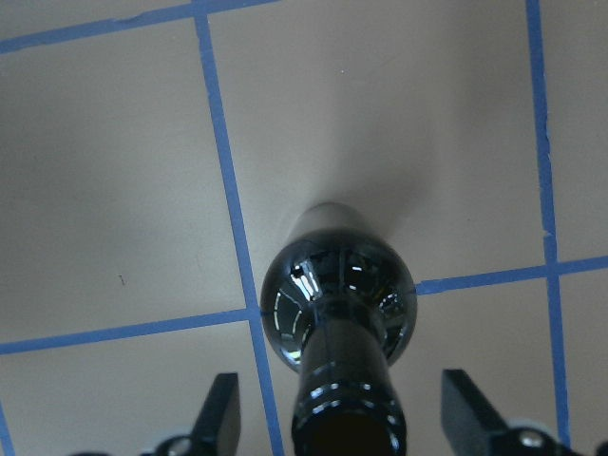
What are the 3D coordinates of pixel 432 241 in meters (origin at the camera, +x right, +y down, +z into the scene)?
(0.099, 0.011, 0.347)

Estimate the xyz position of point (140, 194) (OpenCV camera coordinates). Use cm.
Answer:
(-13.1, -2.7, 35.0)

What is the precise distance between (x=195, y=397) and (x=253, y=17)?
0.31m

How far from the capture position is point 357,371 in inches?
4.55

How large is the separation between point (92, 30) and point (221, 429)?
325 mm

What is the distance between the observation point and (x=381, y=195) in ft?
1.13

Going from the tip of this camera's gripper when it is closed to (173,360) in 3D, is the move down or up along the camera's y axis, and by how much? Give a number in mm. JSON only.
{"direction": "down", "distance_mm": 54}

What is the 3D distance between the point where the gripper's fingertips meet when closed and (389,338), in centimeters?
3.6

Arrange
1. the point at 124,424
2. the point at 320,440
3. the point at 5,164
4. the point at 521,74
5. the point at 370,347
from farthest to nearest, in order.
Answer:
the point at 124,424, the point at 5,164, the point at 521,74, the point at 370,347, the point at 320,440

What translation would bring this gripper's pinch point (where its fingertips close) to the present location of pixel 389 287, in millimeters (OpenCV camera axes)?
(24, -32, 30)

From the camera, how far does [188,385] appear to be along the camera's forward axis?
374mm

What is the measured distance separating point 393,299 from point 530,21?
25.6 cm

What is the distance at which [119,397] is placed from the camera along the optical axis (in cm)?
37.9

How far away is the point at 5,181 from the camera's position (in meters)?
0.35

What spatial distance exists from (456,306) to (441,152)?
0.12 metres

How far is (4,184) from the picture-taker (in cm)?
35.3

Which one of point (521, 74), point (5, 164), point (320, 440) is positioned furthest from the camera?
point (5, 164)

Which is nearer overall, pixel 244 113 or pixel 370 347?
pixel 370 347

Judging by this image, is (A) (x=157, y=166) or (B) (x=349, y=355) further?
(A) (x=157, y=166)

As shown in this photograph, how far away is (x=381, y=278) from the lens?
189 millimetres

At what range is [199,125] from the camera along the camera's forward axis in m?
0.34

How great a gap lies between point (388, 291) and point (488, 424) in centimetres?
7.9

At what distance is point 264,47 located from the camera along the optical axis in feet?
1.08

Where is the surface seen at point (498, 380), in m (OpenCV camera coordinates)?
(0.158, 0.125, 0.363)

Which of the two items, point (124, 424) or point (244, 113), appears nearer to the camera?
point (244, 113)

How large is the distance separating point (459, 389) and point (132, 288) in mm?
296

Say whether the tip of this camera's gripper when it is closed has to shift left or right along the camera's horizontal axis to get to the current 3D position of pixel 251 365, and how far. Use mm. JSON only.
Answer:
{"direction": "left", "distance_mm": 57}
